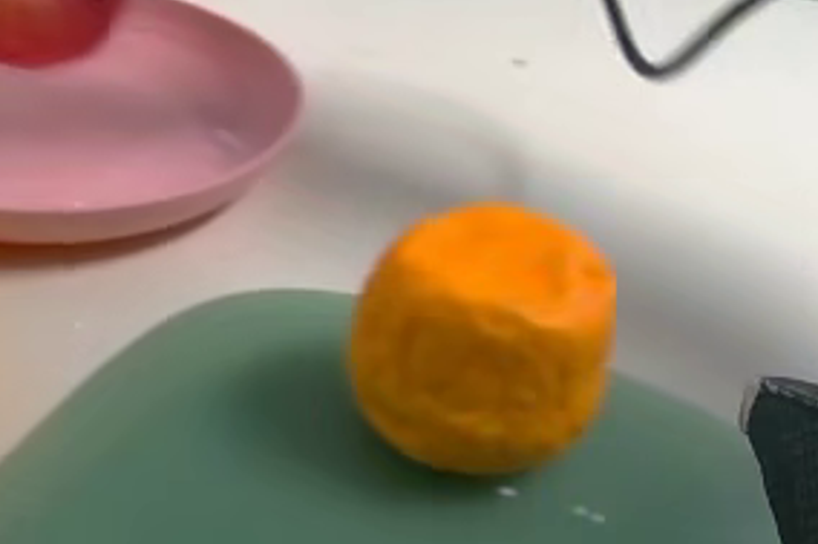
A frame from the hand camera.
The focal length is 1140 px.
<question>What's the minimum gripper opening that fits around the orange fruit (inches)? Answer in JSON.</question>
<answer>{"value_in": 2.4}</answer>
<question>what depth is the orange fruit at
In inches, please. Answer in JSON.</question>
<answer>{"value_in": 10.2}</answer>
